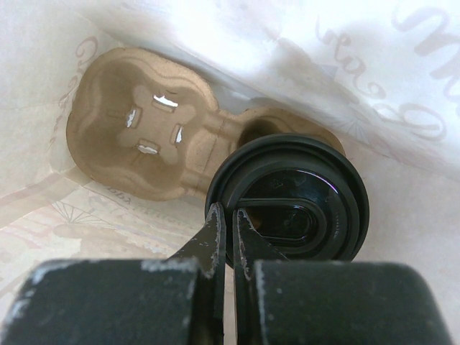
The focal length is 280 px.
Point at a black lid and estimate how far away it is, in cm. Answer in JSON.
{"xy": [300, 192], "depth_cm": 14.0}
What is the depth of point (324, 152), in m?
0.138
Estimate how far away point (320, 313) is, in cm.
3.0
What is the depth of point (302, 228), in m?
0.148
